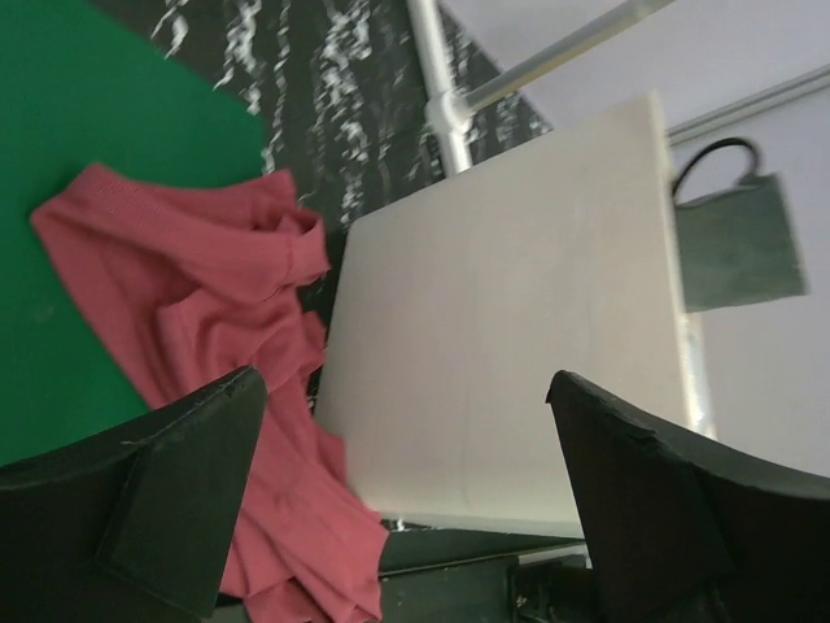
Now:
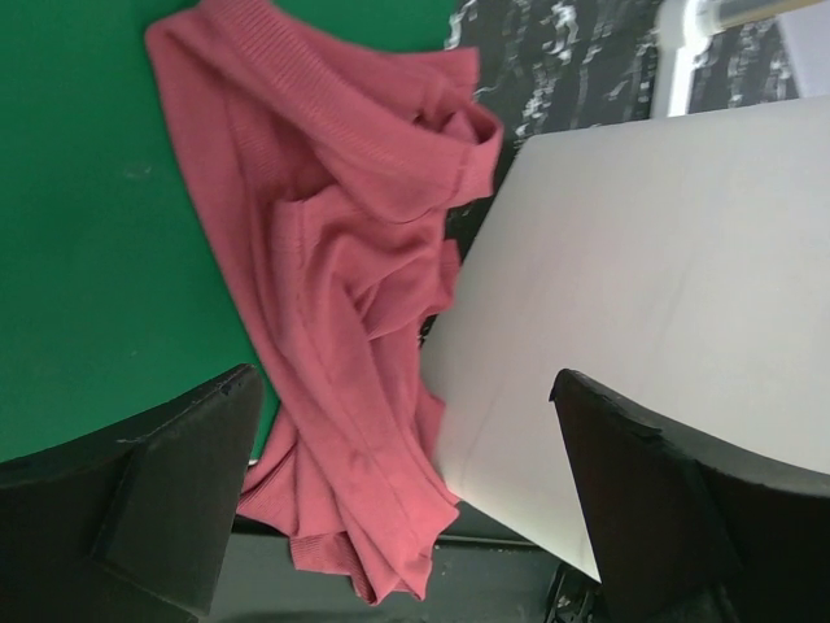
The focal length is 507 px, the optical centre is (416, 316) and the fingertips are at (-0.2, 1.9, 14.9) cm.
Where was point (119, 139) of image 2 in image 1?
[23, 293]
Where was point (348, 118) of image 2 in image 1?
[195, 237]
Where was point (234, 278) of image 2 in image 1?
[136, 376]
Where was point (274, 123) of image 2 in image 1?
[141, 256]
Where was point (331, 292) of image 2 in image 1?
[219, 368]
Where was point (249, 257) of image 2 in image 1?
[145, 357]
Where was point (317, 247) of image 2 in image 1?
[197, 335]
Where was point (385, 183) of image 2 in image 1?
[236, 275]
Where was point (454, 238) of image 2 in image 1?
[313, 309]
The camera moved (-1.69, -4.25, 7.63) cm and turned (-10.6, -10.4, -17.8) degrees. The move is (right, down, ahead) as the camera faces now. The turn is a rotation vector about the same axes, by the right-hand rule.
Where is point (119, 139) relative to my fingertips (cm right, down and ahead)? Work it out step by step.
In image 1: (23, 293)
Lens distortion: small
Without the rotation = (23, 293) rotated by (10.6, 10.4, 17.8) degrees = (176, 107)
Shift in x = 176 - 119 = 57 px
Pixels from centre = 176 - 416 = -240 px
Depth = (focal length * move right - pixels from centre * move ahead) / shift = (507 * (-1.69) - (-240) * 7.63) / 57 = (-856.83 - (-1831.2)) / 57 = 974.37 / 57 = 17.1 cm
Right of the camera = (x - centre x) * depth / focal length = (119 - 416) * 17.1 / 507 = -10.0 cm
Down from the camera = (y - centre y) * depth / focal length = (139 - 316) * 17.1 / 507 = -6.0 cm
Offset = (right, down, depth) - fingertips = (-10.0, -6.0, 17.1) - (-0.2, 1.9, 14.9) = (-9.8, -7.9, 2.2) cm
Would closing now pinch that exact spot? no
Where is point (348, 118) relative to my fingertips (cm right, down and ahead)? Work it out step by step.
In image 1: (195, 237)
Lens distortion: small
Without the rotation = (195, 237) rotated by (10.6, 10.4, 17.8) degrees = (336, 94)
Shift in y = 94 - 118 = -24 px
Pixels from centre = 94 - 316 = -222 px
Depth = (focal length * move down - pixels from centre * move ahead) / shift = (507 * (-4.25) - (-222) * 7.63) / (-24) = (-2154.75 - (-1693.86)) / (-24) = -460.89 / (-24) = 19.2 cm
Right of the camera = (x - centre x) * depth / focal length = (348 - 416) * 19.2 / 507 = -2.6 cm
Down from the camera = (y - centre y) * depth / focal length = (118 - 316) * 19.2 / 507 = -7.5 cm
Offset = (right, down, depth) - fingertips = (-2.6, -7.5, 19.2) - (-0.2, 1.9, 14.9) = (-2.4, -9.4, 4.3) cm
Would closing now pinch that exact spot? no
